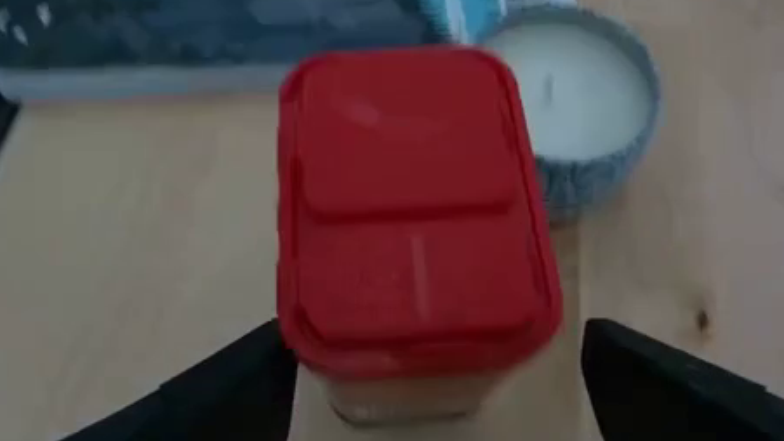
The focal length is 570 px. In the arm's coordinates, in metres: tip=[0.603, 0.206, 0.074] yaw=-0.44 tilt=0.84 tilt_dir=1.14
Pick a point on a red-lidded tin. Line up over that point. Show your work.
Red-lidded tin: at (419, 287)
Spot straight below the gripper: (444, 344)
Offset right in the image ≈ -0.005 m
Offset up in the image ≈ 0.004 m
Image right, in the arm's axes = (cos(yaw), sin(yaw)) = (cos(-0.44), sin(-0.44)) = (0.905, -0.426)
Image up, in the arm's axes = (-sin(yaw), cos(yaw)) = (0.426, 0.905)
Move = offset right × image right + offset up × image up = -0.005 × (0.905, -0.426) + 0.004 × (0.426, 0.905) = (-0.003, 0.006) m
Goal = tip + move = (0.603, 0.206) + (-0.003, 0.006) = (0.600, 0.212) m
Distance to move = √((-0.003)² + 0.006²) = 0.007 m
Lined up before moving (within 0.02 m)? 0.007 < 0.02, so yes
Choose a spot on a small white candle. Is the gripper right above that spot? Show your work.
Small white candle: at (581, 82)
Spot straight below the gripper: (444, 344)
Offset right in the image ≈ 0.048 m
Offset up in the image ≈ 0.091 m
Image right, in the arm's axes = (cos(yaw), sin(yaw)) = (cos(-0.44), sin(-0.44)) = (0.905, -0.426)
Image up, in the arm's axes = (-sin(yaw), cos(yaw)) = (0.426, 0.905)
Move = offset right × image right + offset up × image up = 0.048 × (0.905, -0.426) + 0.091 × (0.426, 0.905) = (0.082, 0.062) m
Goal = tip + move = (0.603, 0.206) + (0.082, 0.062) = (0.685, 0.268) m
Distance to move = √(0.082² + 0.062²) = 0.103 m
Lined up (within 0.02 m)? 0.103 ≥ 0.02, so no
